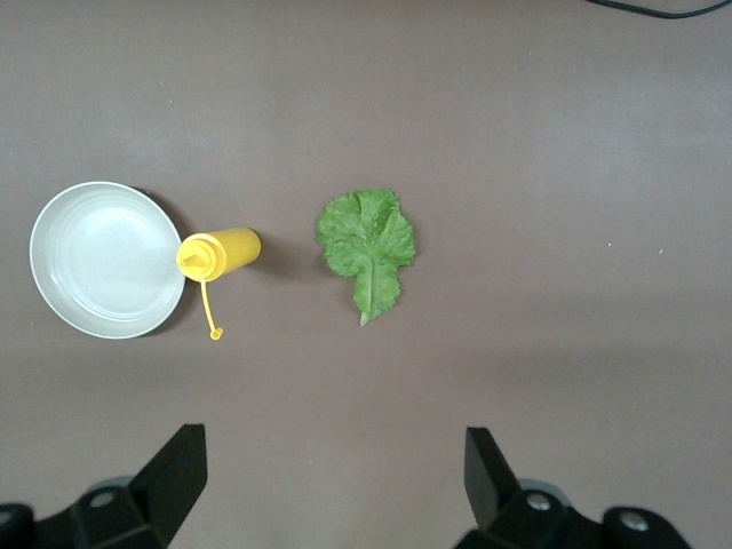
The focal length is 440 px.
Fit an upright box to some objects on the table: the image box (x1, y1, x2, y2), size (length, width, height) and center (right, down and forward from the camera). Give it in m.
1. yellow squeeze bottle: [176, 228, 261, 340], [0.096, 0.043, 0.155], [-0.141, -0.004, 0.492] m
2. green lettuce leaf: [317, 189, 415, 325], [0.150, 0.109, 0.022], [0.008, -0.029, 0.549] m

